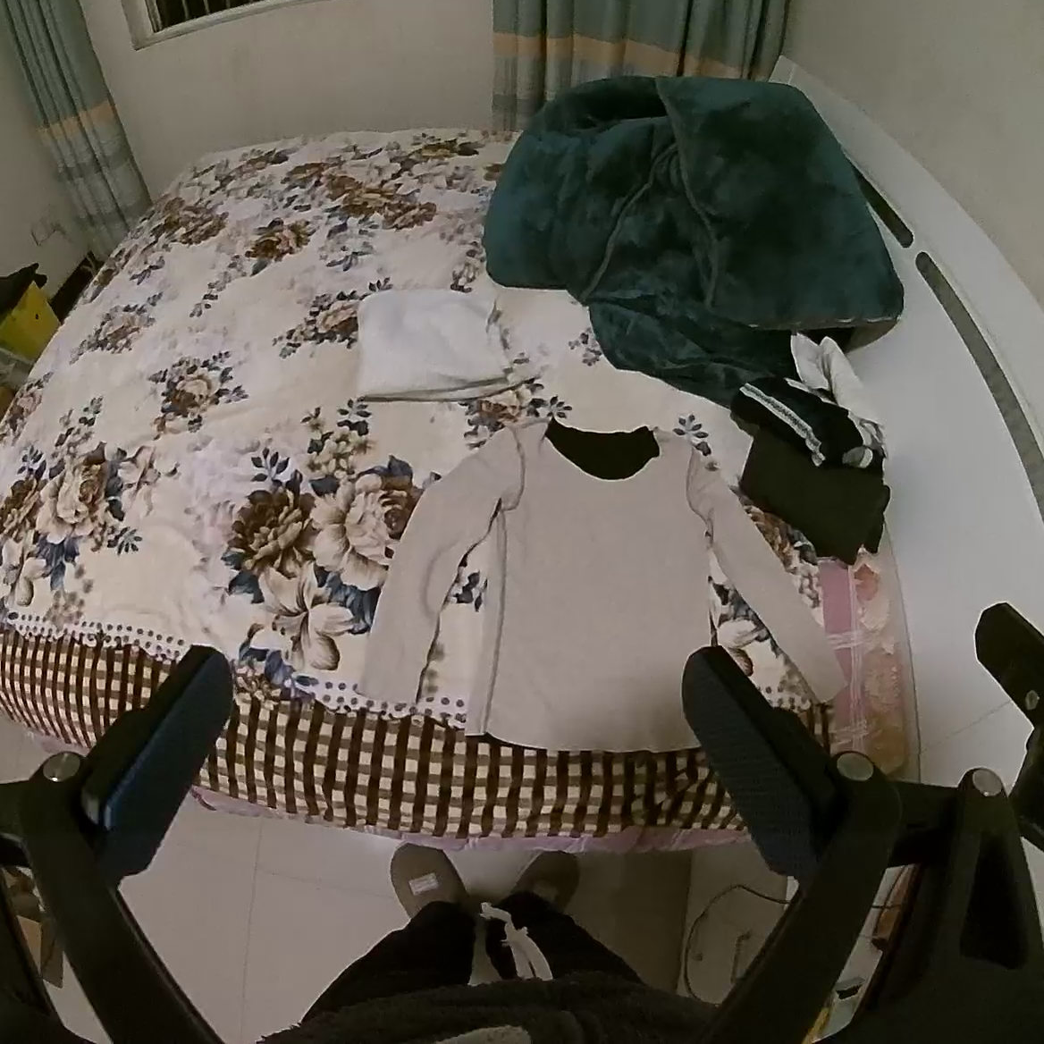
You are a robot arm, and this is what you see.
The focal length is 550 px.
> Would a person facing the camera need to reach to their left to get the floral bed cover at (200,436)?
No.
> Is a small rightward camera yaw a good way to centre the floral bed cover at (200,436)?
No.
